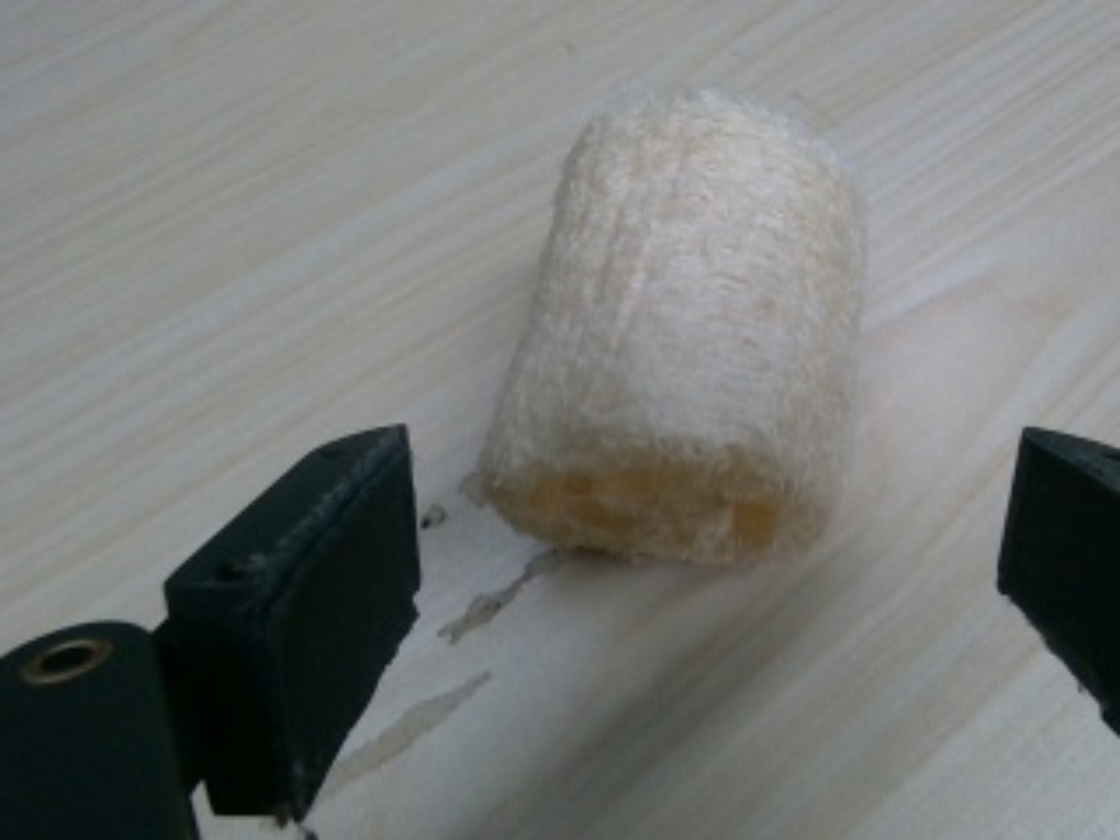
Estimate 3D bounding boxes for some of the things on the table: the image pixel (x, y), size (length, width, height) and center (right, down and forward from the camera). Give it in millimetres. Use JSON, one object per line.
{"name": "beige loofah sponge", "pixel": [684, 365], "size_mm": [72, 56, 63], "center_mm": [25, -11, 144]}

